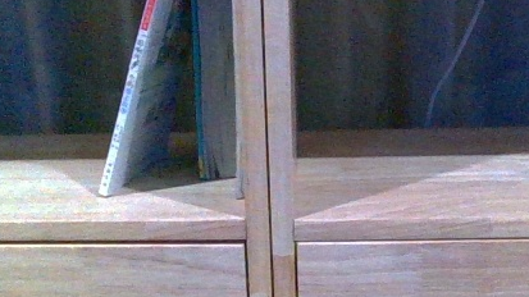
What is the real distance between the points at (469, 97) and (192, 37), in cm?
45.3
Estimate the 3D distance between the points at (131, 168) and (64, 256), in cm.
9.7
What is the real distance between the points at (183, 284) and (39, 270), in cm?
11.7
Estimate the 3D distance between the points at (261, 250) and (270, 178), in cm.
5.9
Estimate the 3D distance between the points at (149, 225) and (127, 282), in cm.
4.8
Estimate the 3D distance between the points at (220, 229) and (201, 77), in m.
0.148
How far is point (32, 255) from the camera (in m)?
0.404
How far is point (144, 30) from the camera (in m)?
0.404
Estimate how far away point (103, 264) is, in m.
0.397
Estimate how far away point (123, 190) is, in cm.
45.7
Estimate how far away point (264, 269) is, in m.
0.385
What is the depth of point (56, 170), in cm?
46.4
